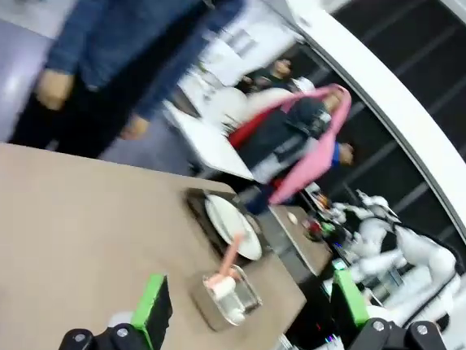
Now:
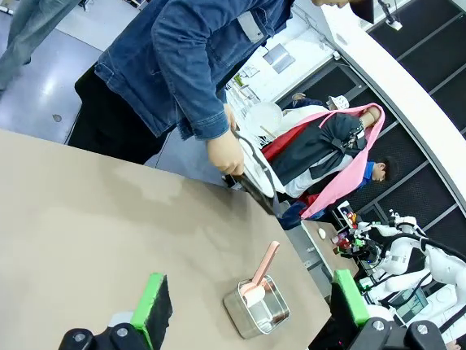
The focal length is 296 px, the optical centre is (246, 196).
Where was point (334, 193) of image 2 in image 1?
[302, 177]
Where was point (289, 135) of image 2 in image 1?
[253, 121]
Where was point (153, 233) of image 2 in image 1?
[115, 231]
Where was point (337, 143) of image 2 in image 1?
[302, 127]
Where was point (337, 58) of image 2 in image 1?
[301, 41]
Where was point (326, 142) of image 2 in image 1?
[291, 127]
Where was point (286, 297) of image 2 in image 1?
[256, 286]
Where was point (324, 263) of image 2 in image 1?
[296, 249]
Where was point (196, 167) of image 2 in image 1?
[162, 157]
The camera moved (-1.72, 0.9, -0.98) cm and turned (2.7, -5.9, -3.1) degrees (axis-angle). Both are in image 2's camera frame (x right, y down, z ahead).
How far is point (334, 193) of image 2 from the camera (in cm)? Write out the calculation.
In image 1: (302, 177)
Lens distortion: small
Corrected for the turn = (302, 177) rotated by (-2.7, 5.9, 3.1) degrees = (335, 195)
Parallax in y = 195 - 193 = 2 px, too small to triangulate
Depth by eye ≈ 203.4 cm
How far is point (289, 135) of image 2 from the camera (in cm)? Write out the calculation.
In image 1: (253, 121)
Lens distortion: small
Corrected for the turn = (253, 121) rotated by (-2.7, 5.9, 3.1) degrees = (287, 136)
Parallax in x = 287 - 289 = -2 px, too small to triangulate
Depth by eye ≈ 209.0 cm
